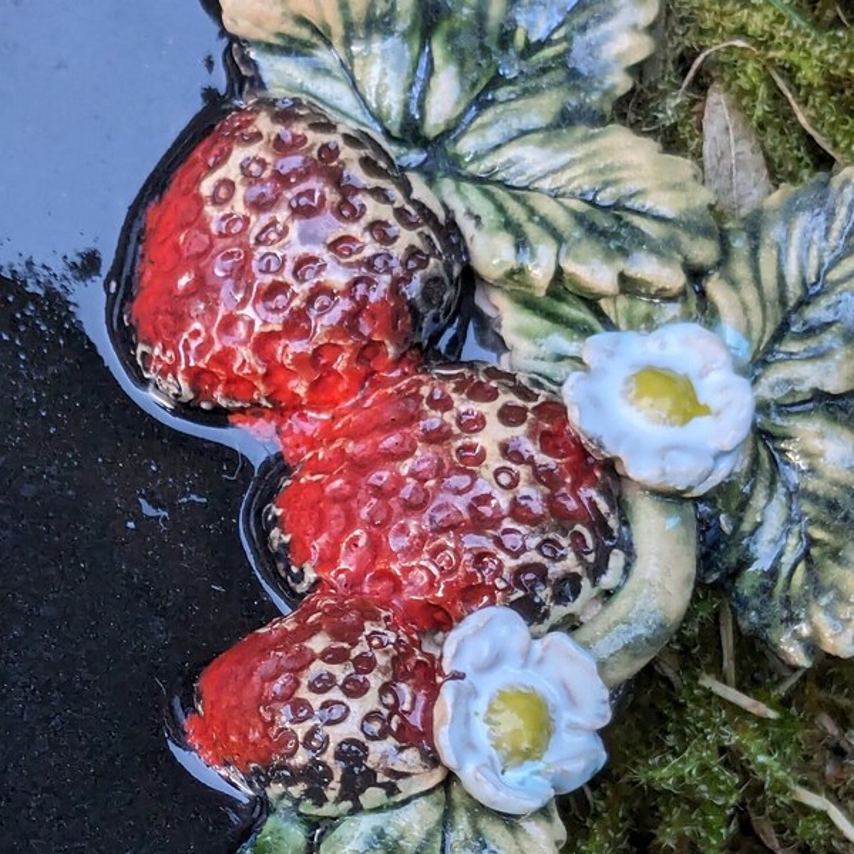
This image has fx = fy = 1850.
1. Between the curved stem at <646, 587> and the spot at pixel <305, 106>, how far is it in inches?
2.4 in
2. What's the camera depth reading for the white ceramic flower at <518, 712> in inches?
7.0 in
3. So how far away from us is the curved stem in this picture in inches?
7.4 in
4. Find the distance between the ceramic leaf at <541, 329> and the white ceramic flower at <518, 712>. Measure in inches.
1.6 in
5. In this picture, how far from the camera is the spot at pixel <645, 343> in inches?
7.4 in
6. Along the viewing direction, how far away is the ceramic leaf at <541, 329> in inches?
7.6 in
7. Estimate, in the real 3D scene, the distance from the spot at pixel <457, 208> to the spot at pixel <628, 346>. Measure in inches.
0.9 in
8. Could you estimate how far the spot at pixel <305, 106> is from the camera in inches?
7.6 in
